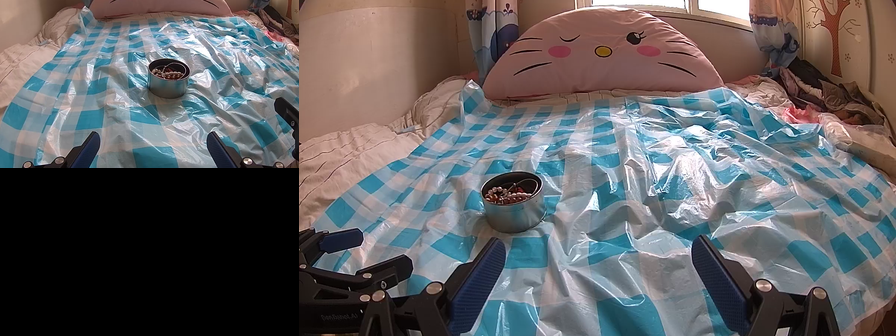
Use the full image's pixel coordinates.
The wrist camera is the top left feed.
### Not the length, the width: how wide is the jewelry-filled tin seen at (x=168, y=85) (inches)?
3.5

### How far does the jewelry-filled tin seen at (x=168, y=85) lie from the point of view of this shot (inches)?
10.7

